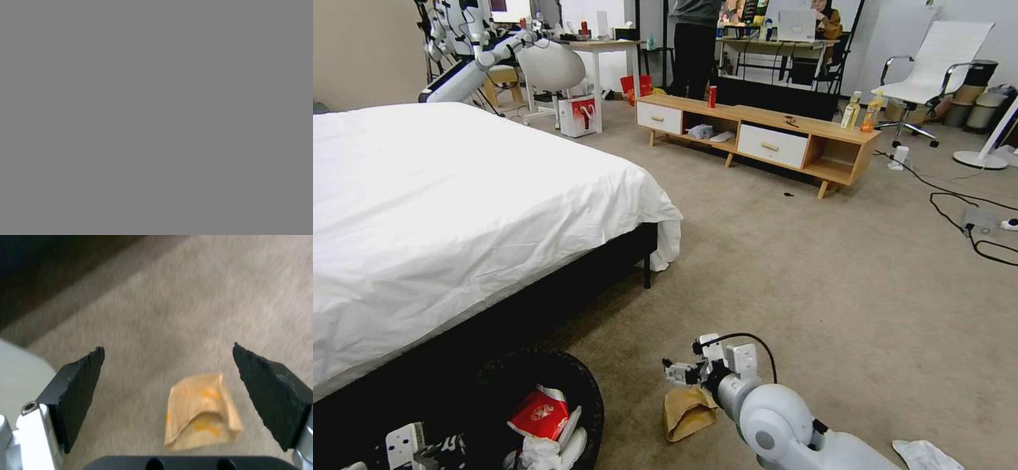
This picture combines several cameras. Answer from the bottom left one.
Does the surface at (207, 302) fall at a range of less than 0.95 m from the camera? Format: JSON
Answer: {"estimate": true}
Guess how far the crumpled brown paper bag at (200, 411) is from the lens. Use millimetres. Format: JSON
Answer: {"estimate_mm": 323}
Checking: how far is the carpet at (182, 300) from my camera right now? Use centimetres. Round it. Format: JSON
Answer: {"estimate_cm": 50}
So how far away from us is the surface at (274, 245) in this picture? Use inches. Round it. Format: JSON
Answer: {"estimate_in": 20}
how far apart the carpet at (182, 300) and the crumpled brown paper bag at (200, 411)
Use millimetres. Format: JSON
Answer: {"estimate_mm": 278}
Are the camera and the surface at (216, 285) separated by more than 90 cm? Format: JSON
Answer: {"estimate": false}
